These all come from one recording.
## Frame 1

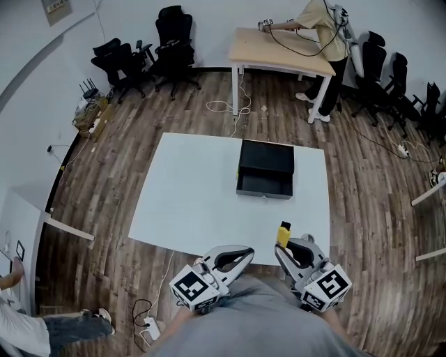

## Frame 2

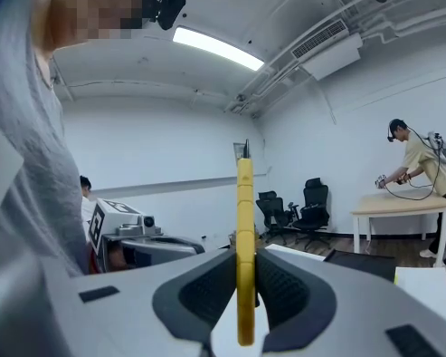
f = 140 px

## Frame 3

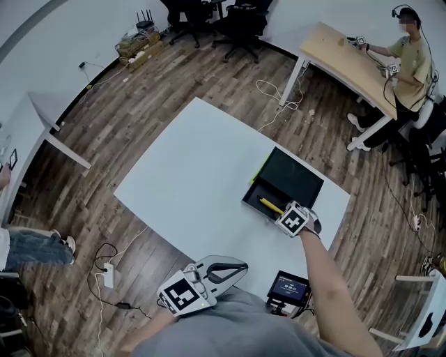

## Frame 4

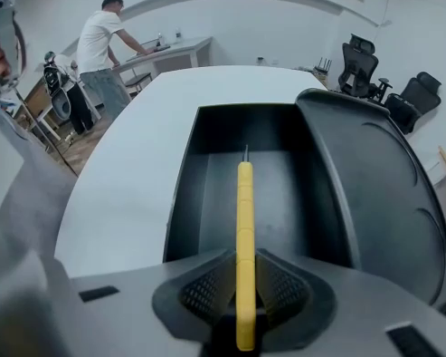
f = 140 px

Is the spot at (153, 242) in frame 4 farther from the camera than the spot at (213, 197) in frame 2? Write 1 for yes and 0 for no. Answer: 0
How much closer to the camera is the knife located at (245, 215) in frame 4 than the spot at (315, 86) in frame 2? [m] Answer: 1.71
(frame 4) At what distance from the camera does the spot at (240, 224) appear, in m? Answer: 0.10
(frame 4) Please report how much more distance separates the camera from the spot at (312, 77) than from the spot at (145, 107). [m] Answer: 0.05
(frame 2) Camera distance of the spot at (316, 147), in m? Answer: 1.98
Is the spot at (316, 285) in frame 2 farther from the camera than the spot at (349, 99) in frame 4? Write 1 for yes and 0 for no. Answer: 0
